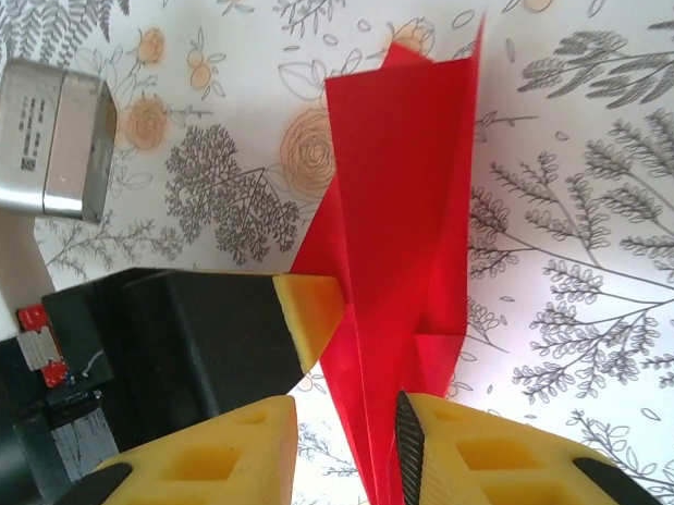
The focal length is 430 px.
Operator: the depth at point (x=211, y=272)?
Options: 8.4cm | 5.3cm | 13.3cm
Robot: 13.3cm
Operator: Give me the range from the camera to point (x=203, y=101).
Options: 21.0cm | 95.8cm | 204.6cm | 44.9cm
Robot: 21.0cm
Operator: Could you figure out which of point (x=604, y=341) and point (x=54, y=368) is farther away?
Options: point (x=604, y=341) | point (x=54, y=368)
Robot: point (x=604, y=341)
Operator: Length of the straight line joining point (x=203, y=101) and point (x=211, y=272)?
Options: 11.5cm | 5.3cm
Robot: 11.5cm
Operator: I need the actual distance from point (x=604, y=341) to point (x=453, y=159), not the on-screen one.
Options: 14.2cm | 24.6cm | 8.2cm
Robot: 8.2cm
